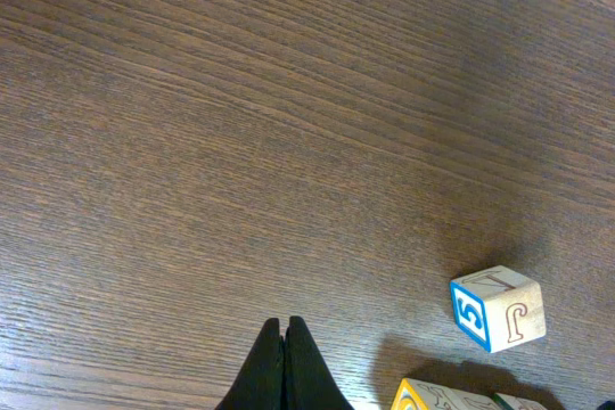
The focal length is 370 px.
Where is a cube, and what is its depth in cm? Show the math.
Position in the image: (495, 295)
Edge pixels: (455, 320), (541, 296)
Size in pixels = sqrt((541 - 455)^2 + (320 - 296)^2) = 89 px
Physical size ≈ 4.4 cm
Distance from the camera = focal length * physical size / size in pixels = 370 * 4.4 / 89 = 18.3 cm
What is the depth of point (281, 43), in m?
0.176
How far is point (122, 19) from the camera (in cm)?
16.6
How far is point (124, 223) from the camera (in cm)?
17.9
